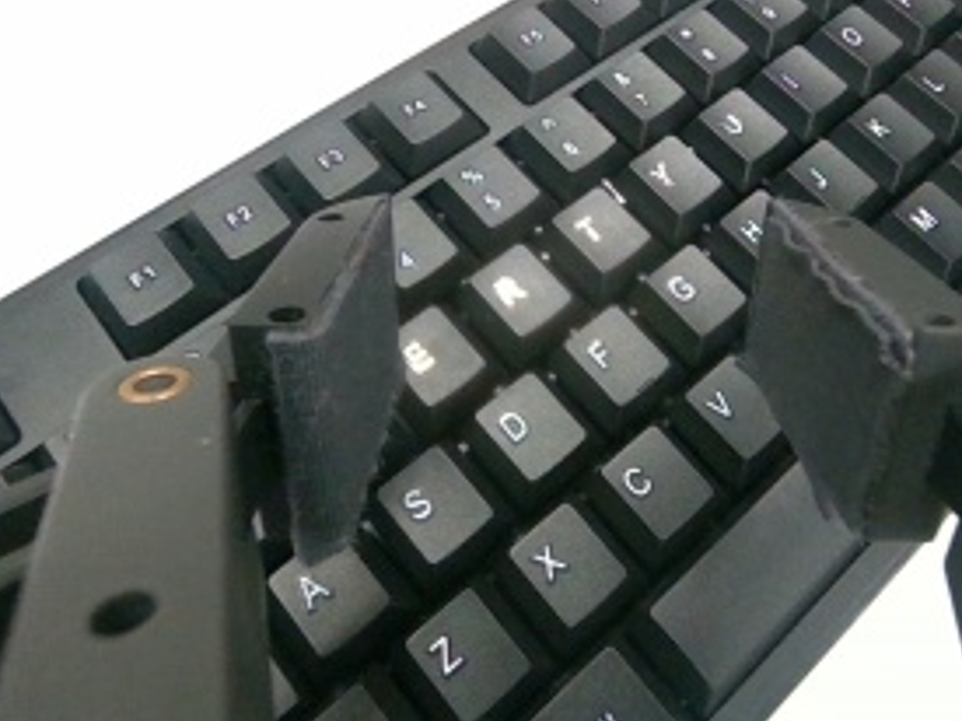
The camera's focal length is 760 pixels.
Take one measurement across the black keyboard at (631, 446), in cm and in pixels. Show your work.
Physical span ≈ 12.7 cm
Edges: (407, 64), (778, 694)
Span in the image = √((778 − 407)² + (694 − 64)²) = 731 px
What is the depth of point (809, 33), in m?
0.162
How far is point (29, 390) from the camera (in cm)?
11.8
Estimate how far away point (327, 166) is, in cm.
13.5
